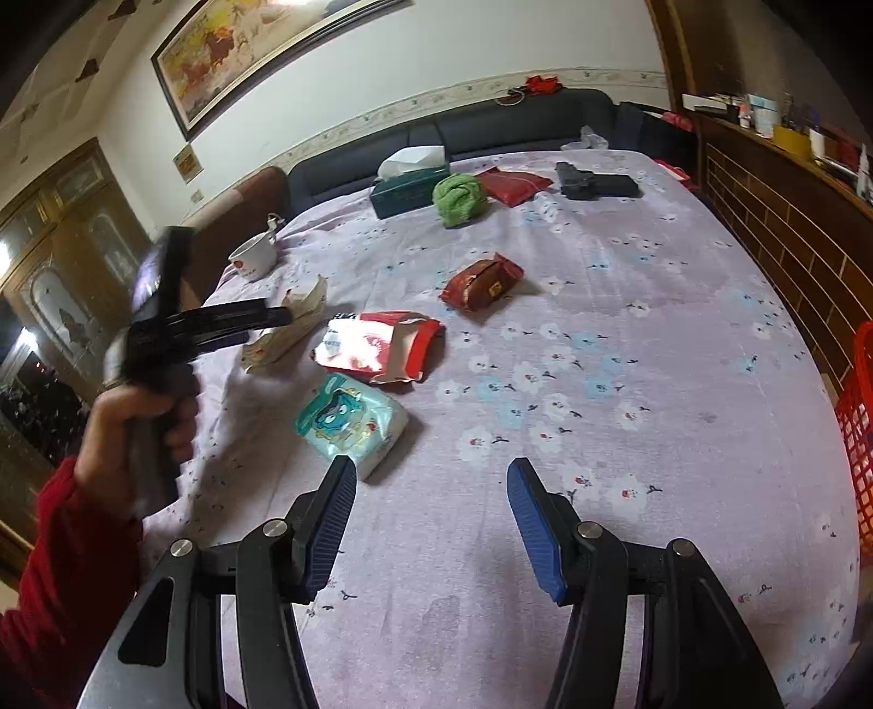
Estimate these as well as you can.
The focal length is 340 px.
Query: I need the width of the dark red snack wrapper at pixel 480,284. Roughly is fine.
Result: Approx. 4 centimeters.
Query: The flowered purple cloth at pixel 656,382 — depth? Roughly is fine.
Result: Approx. 18 centimeters.
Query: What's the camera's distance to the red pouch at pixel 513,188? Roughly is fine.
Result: Approx. 42 centimeters.
